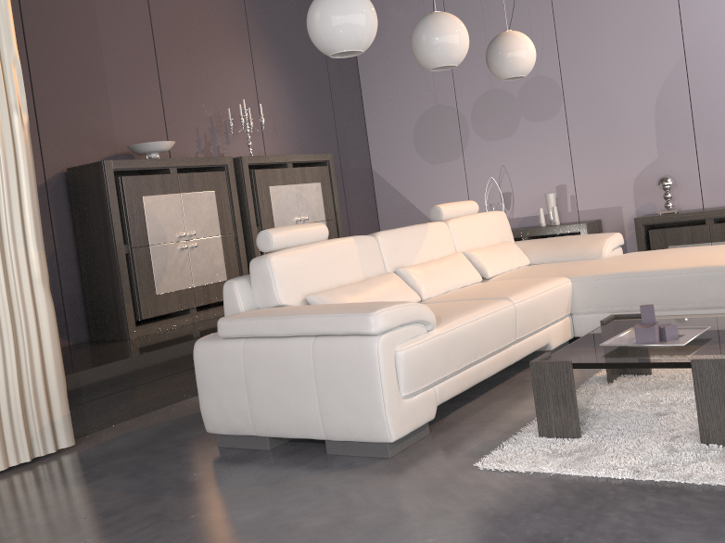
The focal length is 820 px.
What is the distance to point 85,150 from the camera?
5.28 meters

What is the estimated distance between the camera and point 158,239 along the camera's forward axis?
5.18m

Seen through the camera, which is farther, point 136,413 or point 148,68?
point 148,68

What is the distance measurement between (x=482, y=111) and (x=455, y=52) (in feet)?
10.1

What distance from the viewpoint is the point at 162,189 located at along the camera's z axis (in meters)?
5.23

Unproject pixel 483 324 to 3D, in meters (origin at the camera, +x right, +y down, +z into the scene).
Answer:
(0.51, 0.22, 3.46)

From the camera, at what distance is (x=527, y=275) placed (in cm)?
454

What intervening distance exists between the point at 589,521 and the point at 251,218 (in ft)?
13.5

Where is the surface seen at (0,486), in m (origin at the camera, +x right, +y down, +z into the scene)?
(-1.41, 0.84, 3.32)

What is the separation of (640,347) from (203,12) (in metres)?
4.53

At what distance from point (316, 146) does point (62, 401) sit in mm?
3945

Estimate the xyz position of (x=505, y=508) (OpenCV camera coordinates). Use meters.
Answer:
(0.40, 0.67, 2.33)

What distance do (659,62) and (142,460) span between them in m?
4.85

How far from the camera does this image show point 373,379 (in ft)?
9.49

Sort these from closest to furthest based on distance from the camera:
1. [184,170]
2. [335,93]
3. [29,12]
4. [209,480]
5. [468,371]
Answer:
[209,480]
[468,371]
[29,12]
[184,170]
[335,93]

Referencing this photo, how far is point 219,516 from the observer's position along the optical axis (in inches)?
103

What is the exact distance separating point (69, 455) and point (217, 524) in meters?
1.38

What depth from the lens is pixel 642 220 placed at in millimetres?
6029

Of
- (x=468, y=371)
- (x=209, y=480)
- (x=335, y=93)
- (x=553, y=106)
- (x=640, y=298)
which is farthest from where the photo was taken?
(x=335, y=93)

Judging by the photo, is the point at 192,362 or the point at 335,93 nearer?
the point at 192,362

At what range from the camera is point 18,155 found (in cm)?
364

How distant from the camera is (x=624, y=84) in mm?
6362

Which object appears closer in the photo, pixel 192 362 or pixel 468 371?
pixel 468 371
